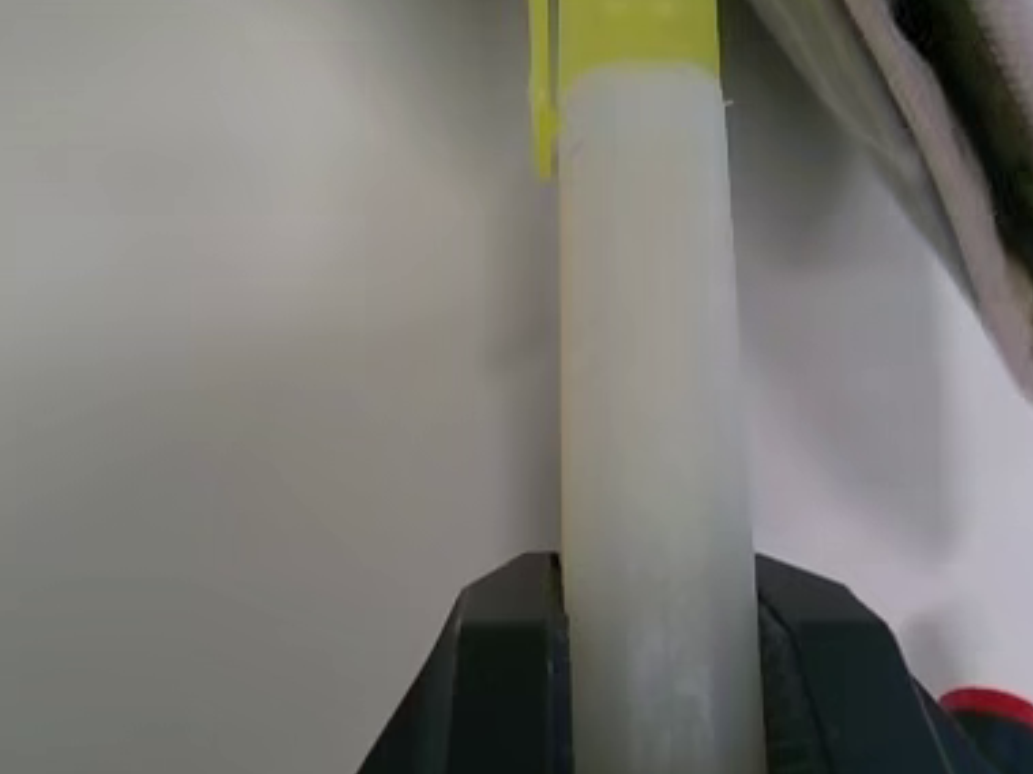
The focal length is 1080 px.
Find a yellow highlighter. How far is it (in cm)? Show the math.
Position in the image: (644, 385)
Edge pixels: (560, 462), (745, 451)
Size in pixels = √((745 - 560)² + (462 - 451)²) = 185 px
Physical size ≈ 1.5 cm
Depth = focal length · physical size / size in pixels = 1080 · 1.5 / 185 = 8.8 cm
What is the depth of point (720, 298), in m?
0.090
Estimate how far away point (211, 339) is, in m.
0.126
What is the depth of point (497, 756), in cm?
6.6
